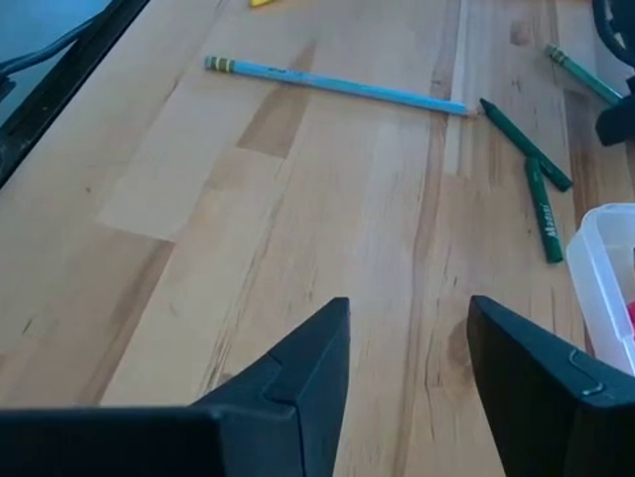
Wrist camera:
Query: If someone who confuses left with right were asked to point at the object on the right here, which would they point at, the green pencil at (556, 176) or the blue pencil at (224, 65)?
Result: The blue pencil.
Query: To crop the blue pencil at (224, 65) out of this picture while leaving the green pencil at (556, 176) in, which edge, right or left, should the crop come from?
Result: Left.
